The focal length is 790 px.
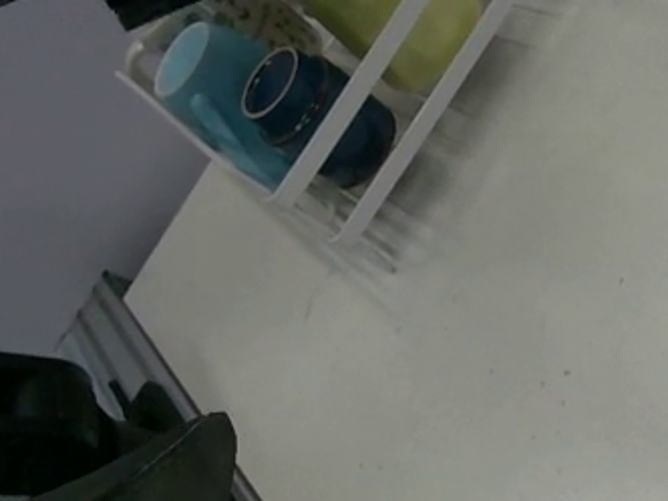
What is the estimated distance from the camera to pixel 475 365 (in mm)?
447

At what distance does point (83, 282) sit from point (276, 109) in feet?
1.41

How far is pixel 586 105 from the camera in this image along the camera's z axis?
46.9 centimetres

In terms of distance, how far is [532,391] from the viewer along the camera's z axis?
1.346ft

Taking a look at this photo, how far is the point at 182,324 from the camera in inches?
27.81

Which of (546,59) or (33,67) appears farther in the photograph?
(33,67)

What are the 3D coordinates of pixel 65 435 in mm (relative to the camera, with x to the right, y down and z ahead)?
(-162, 114, 508)

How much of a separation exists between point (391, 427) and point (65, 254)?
45.5 centimetres

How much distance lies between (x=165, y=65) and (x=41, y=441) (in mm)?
252

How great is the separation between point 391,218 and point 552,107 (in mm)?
137

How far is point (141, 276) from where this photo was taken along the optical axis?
0.80m

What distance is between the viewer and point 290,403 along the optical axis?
555 millimetres

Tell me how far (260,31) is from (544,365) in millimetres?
327

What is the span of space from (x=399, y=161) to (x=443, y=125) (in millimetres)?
80

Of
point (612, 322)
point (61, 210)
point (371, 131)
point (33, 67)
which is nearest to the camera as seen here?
point (612, 322)

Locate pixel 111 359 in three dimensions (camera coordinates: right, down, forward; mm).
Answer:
(-198, 100, 754)

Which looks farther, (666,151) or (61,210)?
(61,210)

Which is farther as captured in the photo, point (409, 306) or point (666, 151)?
point (409, 306)

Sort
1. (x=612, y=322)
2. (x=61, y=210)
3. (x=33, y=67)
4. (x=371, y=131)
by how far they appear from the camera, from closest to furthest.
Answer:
(x=612, y=322)
(x=371, y=131)
(x=33, y=67)
(x=61, y=210)

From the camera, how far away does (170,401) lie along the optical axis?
2.117 feet

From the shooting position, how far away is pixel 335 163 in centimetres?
49.7

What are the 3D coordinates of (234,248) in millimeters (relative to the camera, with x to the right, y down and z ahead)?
(-82, -1, 696)

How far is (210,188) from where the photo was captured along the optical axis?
2.530 feet
